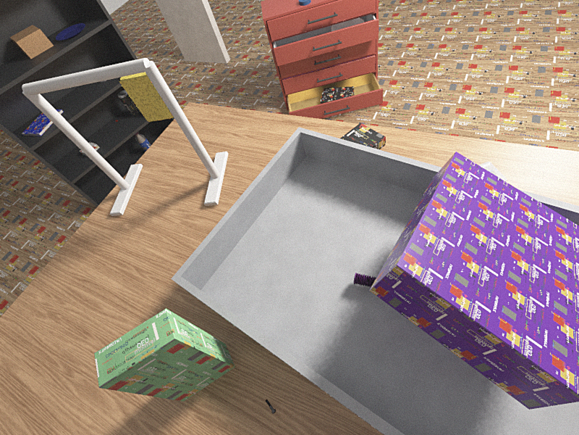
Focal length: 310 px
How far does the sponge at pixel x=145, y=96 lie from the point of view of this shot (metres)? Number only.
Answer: 0.56
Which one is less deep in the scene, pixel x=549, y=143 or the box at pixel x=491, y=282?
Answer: box at pixel x=491, y=282
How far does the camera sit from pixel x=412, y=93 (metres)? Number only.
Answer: 2.00
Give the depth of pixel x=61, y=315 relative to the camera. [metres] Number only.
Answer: 0.63
